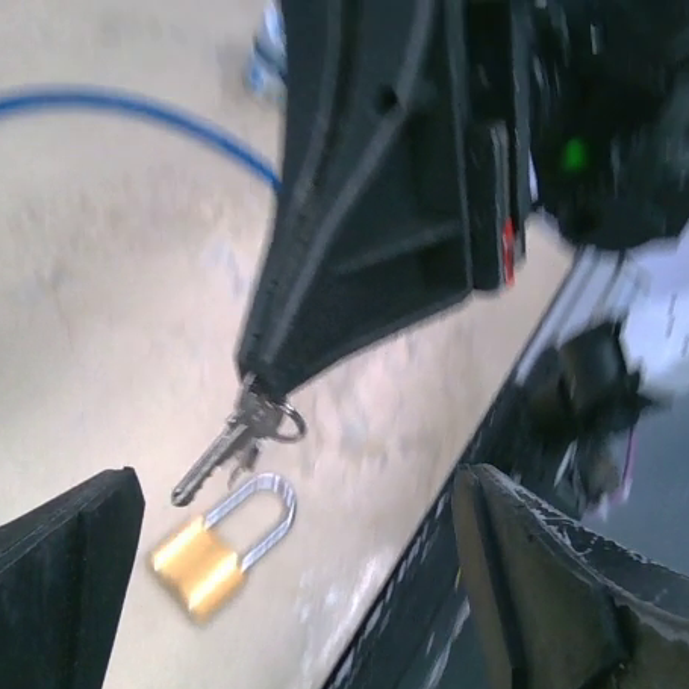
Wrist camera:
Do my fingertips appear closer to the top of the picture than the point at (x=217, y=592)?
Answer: Yes.
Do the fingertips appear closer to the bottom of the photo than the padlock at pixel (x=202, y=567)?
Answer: No.
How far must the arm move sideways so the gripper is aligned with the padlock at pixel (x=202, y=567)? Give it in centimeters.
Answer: From here, 8.3 centimeters left.
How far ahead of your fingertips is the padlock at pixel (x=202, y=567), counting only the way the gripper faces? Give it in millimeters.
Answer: Estimated 120 millimeters.
